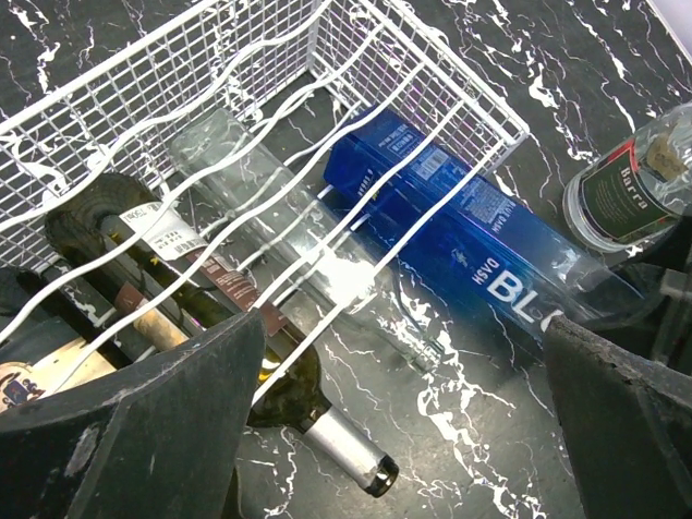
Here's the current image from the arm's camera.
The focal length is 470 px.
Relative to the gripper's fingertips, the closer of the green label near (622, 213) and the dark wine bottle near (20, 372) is the dark wine bottle.
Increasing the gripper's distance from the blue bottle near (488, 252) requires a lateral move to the left.
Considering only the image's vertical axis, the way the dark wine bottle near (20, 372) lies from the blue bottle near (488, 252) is down.
